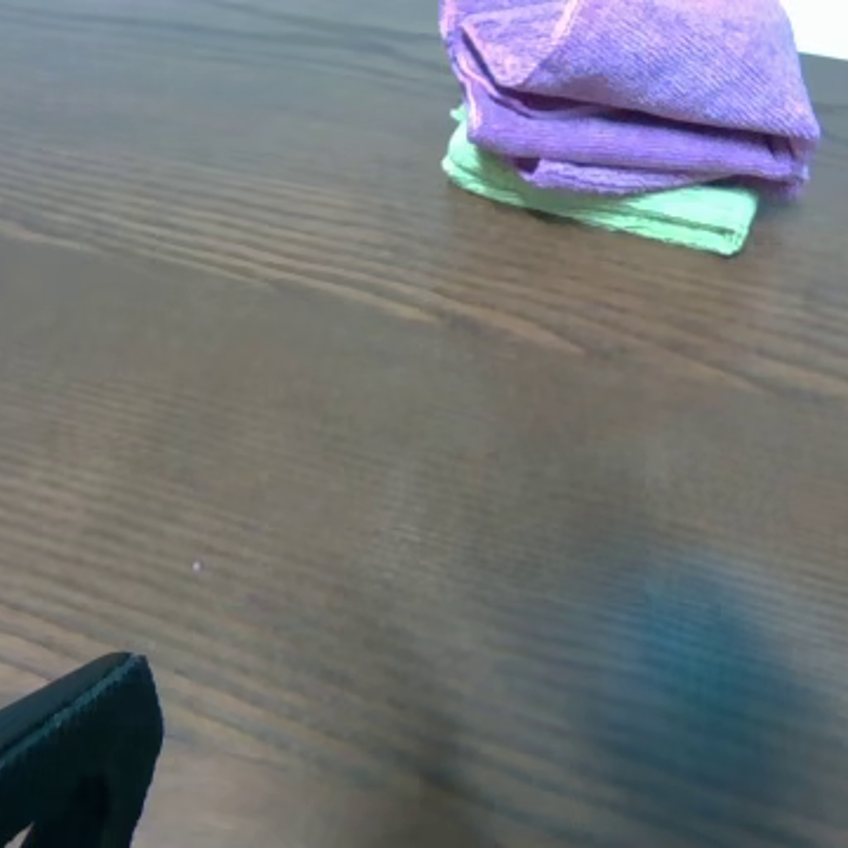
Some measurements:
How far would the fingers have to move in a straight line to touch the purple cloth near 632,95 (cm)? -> Around 27.2 cm.
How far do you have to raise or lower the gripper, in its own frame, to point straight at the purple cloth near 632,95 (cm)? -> Up 5.6 cm.
